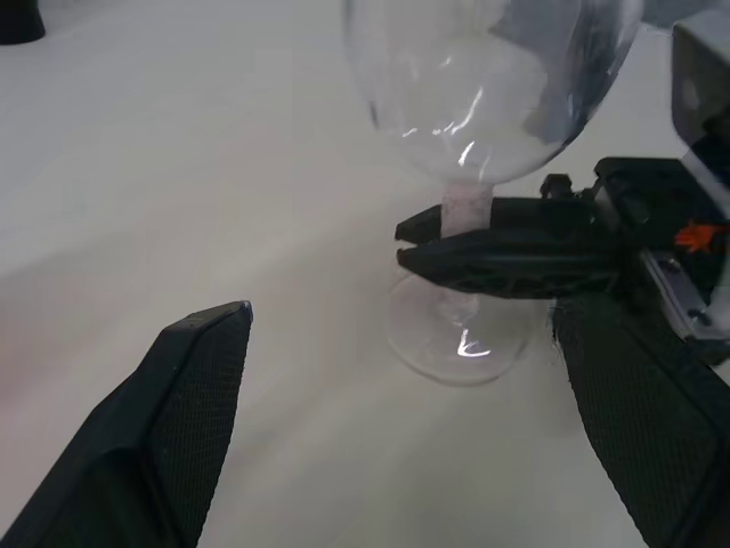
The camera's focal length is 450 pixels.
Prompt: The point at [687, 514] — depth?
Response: 0.062m.

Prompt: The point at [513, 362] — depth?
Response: 0.201m.

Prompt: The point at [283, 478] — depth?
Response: 0.151m.

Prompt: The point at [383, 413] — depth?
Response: 0.178m.

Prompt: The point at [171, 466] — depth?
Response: 0.063m.

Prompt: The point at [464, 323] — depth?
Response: 0.212m.

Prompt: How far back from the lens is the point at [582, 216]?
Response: 0.157m.

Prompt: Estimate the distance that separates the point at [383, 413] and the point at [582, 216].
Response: 0.105m.

